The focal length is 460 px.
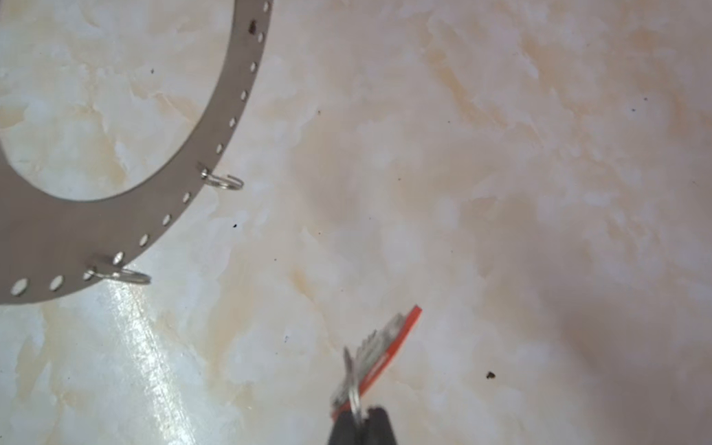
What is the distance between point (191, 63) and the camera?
0.27 metres

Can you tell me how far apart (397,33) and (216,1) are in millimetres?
114

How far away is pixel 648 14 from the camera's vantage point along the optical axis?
259 mm

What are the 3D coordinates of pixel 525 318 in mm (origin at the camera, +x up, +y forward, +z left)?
(-44, 239, -86)

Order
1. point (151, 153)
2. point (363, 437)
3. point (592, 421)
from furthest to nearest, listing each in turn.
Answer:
1. point (151, 153)
2. point (592, 421)
3. point (363, 437)

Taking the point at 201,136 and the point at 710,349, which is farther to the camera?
the point at 710,349

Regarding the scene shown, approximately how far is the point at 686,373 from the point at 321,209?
0.20m

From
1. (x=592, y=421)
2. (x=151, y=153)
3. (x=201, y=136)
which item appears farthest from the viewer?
(x=151, y=153)

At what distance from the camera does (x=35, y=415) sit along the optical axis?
0.24 meters

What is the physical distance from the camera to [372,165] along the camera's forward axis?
25.4cm

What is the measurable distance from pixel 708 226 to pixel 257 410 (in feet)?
0.81

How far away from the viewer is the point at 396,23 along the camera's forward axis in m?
0.27

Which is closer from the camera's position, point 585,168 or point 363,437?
point 363,437

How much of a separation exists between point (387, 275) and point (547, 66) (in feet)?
0.47

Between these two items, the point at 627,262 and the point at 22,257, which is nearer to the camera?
the point at 22,257

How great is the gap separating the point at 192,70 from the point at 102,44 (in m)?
0.06

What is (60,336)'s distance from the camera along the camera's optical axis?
249 mm

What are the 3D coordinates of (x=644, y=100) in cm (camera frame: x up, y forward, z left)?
(6.5, 25.2, -16.2)

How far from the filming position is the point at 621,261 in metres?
0.24

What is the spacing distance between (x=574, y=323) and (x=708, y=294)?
69mm

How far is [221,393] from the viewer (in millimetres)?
241

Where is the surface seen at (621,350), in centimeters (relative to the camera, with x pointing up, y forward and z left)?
(-5.8, 23.5, -13.1)

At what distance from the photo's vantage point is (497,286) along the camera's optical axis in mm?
242
